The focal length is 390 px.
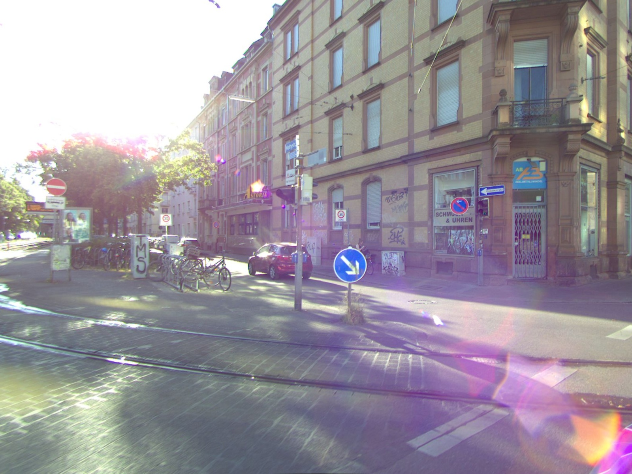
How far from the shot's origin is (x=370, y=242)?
18.9 meters

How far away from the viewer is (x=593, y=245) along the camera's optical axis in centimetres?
1415

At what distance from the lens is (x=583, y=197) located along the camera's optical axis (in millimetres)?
12897

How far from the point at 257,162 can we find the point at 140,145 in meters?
8.50

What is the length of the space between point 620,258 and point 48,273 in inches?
887

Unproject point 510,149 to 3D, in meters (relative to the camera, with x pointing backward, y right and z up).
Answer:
(-12.50, 6.28, 2.71)

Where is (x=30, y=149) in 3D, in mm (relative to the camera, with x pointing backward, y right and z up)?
(-32717, -23610, 6987)

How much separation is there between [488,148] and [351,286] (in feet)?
21.2

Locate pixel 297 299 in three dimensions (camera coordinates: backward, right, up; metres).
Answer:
(-10.23, -0.47, -1.56)

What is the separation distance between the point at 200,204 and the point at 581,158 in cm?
3703

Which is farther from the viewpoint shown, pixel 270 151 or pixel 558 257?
pixel 270 151

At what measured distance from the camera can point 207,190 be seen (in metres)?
43.6

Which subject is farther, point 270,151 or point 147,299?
point 270,151

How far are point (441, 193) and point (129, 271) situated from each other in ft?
42.3

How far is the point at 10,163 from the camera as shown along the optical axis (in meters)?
33.2

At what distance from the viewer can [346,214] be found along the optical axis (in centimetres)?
1988

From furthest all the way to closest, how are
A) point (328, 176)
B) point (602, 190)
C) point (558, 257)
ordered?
point (328, 176) → point (602, 190) → point (558, 257)

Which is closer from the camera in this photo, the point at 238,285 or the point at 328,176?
the point at 238,285

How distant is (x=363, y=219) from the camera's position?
63.5 feet

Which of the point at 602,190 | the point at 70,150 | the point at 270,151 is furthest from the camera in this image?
the point at 70,150

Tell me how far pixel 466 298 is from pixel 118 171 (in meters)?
25.2

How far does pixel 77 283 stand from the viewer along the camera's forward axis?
1325 cm

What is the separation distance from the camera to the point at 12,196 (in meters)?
79.2
